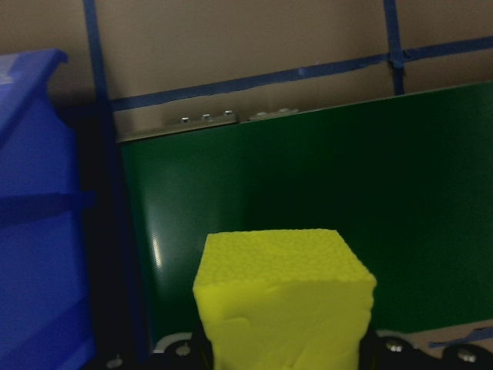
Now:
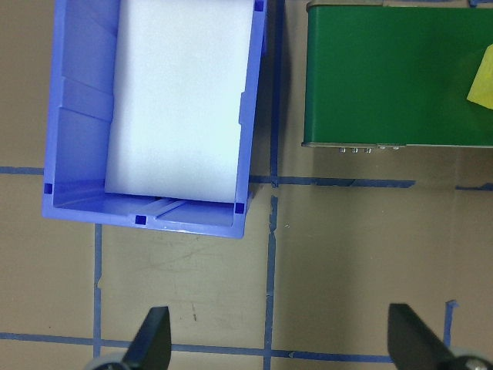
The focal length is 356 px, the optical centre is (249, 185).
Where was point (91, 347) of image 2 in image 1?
out of view
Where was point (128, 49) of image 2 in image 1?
out of view
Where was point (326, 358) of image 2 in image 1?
out of view
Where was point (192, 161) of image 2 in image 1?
out of view
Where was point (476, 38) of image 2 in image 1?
[405, 146]
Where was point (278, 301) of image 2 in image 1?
out of view
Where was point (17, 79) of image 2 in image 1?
out of view
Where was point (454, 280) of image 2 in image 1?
out of view
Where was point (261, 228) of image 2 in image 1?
out of view
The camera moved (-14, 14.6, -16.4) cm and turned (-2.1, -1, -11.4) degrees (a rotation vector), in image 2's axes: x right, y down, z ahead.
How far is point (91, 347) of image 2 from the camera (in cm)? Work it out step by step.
Match in image 1: out of view, so can't triangulate
Estimated depth: about 50.4 cm
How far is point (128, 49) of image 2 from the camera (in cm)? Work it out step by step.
Match in image 1: out of view, so can't triangulate
Estimated depth: about 43.6 cm
